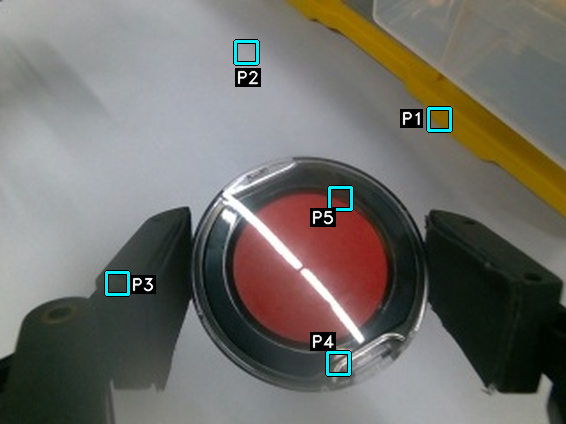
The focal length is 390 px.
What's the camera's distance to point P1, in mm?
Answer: 276mm
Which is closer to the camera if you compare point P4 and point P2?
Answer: point P4
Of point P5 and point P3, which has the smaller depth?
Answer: point P3
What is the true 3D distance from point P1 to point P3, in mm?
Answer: 264mm
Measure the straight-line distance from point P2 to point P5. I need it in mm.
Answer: 279mm
